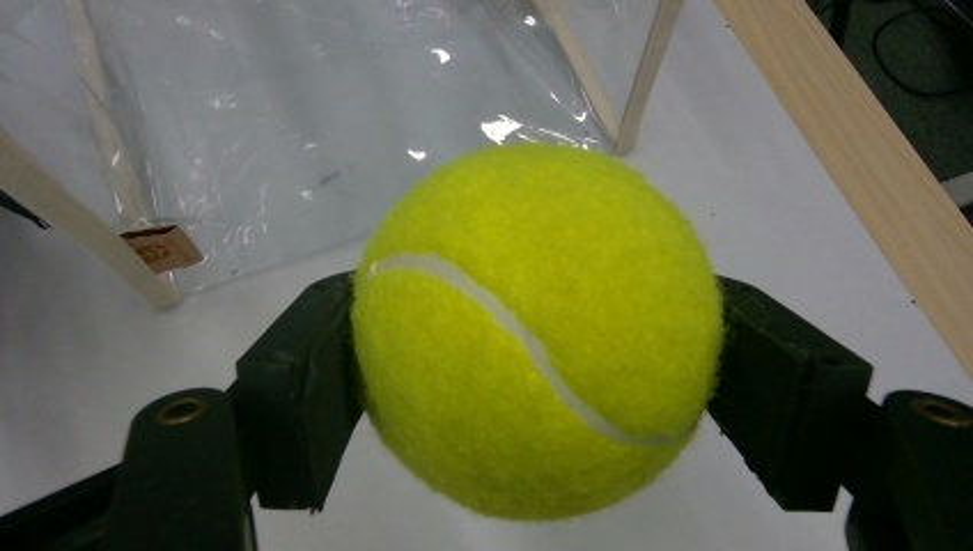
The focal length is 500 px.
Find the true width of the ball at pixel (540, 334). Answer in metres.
My estimate is 0.057 m.

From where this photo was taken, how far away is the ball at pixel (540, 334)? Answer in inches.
The camera is 2.5 in from the ball at pixel (540, 334).

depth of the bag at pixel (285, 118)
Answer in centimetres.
About 26.0 cm from the camera.

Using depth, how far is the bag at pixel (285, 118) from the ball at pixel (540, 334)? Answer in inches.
About 9.6 in.

